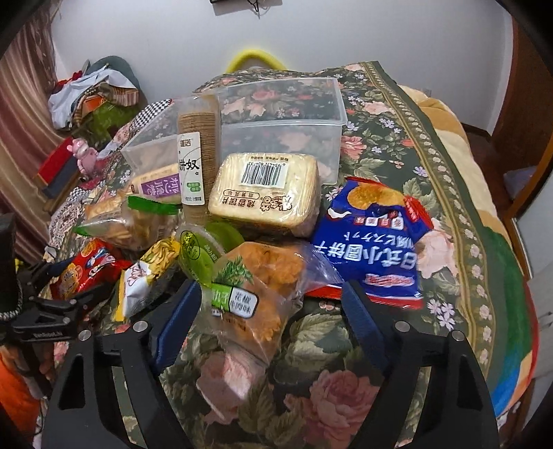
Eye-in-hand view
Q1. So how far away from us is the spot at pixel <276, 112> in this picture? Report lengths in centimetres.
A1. 29.9 cm, roughly.

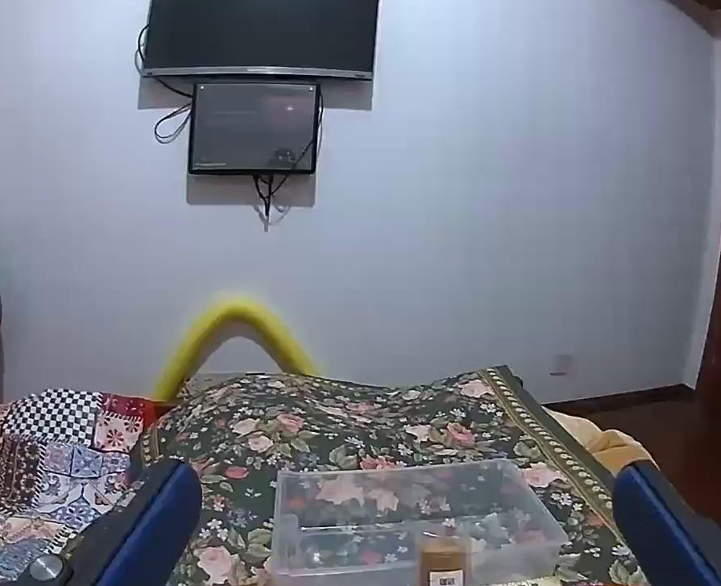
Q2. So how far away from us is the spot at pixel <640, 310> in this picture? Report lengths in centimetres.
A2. 198.2 cm, roughly.

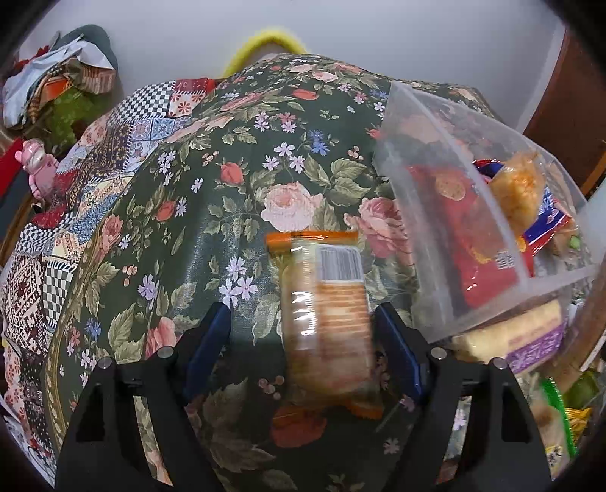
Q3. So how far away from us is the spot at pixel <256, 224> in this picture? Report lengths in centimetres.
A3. 13.8 cm, roughly.

